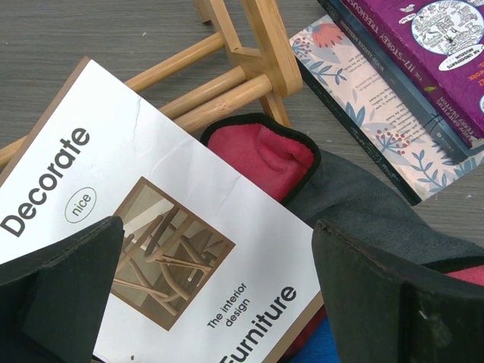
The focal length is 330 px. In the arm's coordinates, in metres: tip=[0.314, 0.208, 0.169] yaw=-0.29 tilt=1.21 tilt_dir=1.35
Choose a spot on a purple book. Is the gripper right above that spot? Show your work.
Purple book: pixel (466, 45)
Going straight down, the gripper lands at: (234, 247)
Error right in the image ≈ 0.179 m
Error up in the image ≈ 0.152 m
Image right, in the arm's axes = (cos(yaw), sin(yaw)) = (cos(-0.29), sin(-0.29)) = (0.958, -0.286)
Image up, in the arm's axes = (-sin(yaw), cos(yaw)) = (0.286, 0.958)
Move = error right * image right + error up * image up = 0.179 * (0.958, -0.286) + 0.152 * (0.286, 0.958) = (0.215, 0.094) m
Target = tip + move = (0.314, 0.208) + (0.215, 0.094) = (0.529, 0.302) m
Distance to move = sqrt(0.215^2 + 0.094^2) = 0.235 m
Lined up (within 0.02 m)? 0.235 >= 0.02, so no
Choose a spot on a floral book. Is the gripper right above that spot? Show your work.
Floral book: pixel (342, 77)
Going straight down, the gripper lands at: (234, 247)
Error right in the image ≈ 0.096 m
Error up in the image ≈ 0.163 m
Image right, in the arm's axes = (cos(yaw), sin(yaw)) = (cos(-0.29), sin(-0.29)) = (0.958, -0.286)
Image up, in the arm's axes = (-sin(yaw), cos(yaw)) = (0.286, 0.958)
Move = error right * image right + error up * image up = 0.096 * (0.958, -0.286) + 0.163 * (0.286, 0.958) = (0.139, 0.129) m
Target = tip + move = (0.314, 0.208) + (0.139, 0.129) = (0.453, 0.337) m
Distance to move = sqrt(0.139^2 + 0.129^2) = 0.190 m
Lined up (within 0.02 m)? 0.190 >= 0.02, so no
